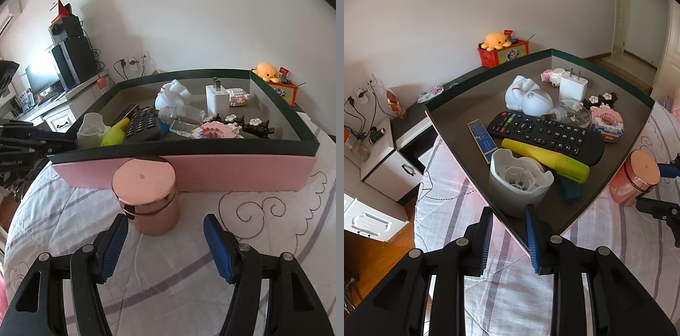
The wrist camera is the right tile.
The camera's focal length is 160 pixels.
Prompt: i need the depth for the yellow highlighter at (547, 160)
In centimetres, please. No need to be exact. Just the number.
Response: 14

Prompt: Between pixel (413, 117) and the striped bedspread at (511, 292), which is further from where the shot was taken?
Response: pixel (413, 117)

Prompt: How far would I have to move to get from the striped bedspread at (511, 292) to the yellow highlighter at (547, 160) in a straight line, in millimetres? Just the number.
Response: 131

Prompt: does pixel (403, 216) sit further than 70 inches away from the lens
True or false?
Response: False

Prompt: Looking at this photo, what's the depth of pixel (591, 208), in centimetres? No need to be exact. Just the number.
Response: 15

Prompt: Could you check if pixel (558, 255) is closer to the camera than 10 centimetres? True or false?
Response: True

